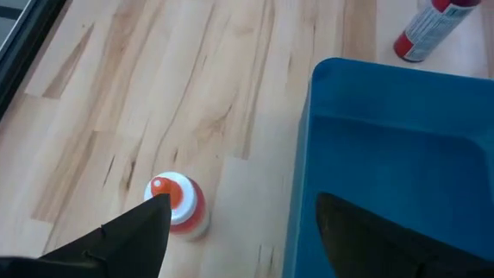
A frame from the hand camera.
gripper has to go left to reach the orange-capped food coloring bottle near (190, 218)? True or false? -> True.
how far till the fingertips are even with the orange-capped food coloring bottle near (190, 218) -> Around 0.04 m to go.
